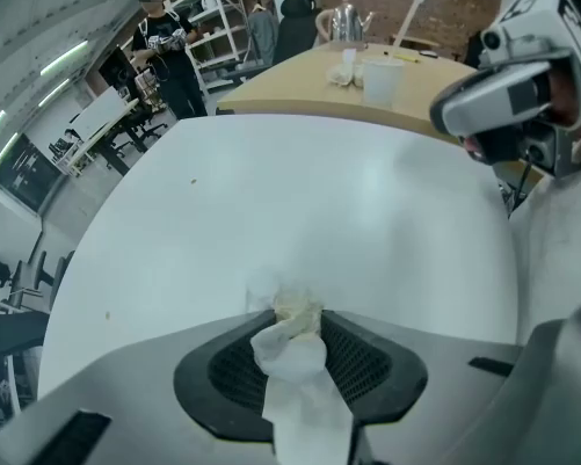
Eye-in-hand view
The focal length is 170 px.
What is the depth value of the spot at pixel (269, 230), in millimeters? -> It's about 155 millimeters away.
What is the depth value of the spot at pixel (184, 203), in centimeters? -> It's roughly 19.2 centimeters from the lens.
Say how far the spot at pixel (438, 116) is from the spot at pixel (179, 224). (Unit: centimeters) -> Roughly 24.9 centimeters.
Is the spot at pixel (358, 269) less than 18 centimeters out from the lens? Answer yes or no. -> yes
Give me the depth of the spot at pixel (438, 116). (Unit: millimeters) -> That's 77 millimeters.
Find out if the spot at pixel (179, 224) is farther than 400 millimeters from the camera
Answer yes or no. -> no
